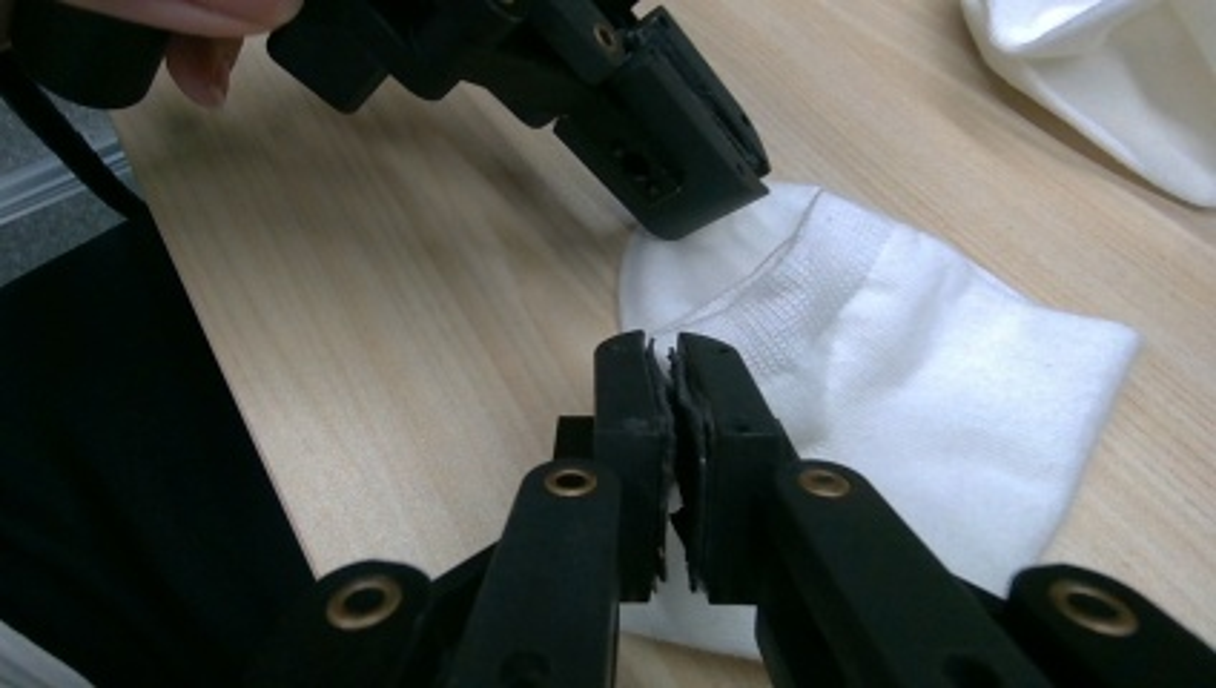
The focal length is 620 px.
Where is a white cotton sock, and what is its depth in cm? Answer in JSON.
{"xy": [939, 385], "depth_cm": 12.6}
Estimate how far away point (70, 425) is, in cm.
20.0
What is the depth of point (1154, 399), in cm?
12.6
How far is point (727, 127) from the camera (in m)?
0.123
